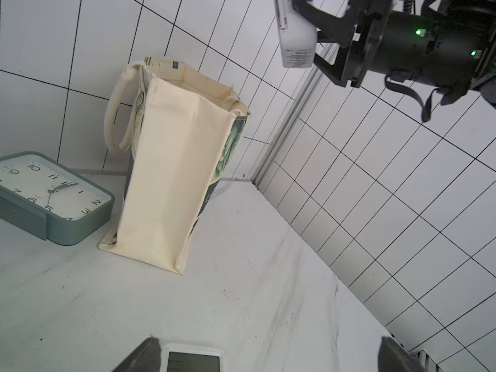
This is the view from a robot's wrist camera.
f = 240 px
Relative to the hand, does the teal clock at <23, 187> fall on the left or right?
Left.
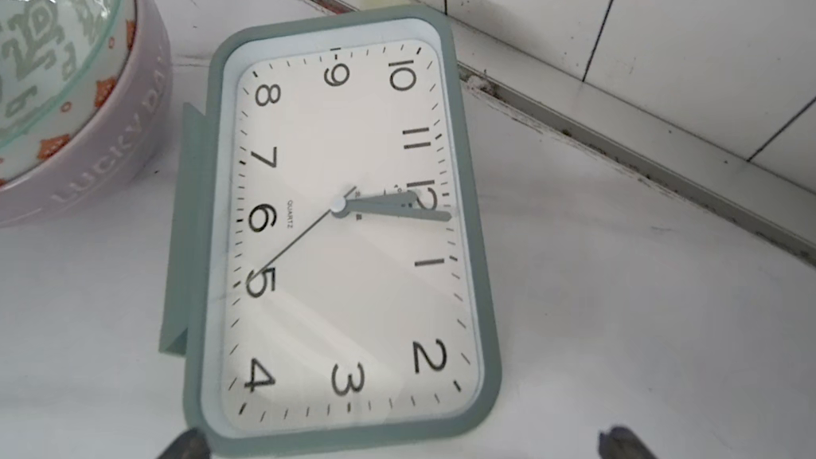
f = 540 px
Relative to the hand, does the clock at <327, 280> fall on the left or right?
Left.
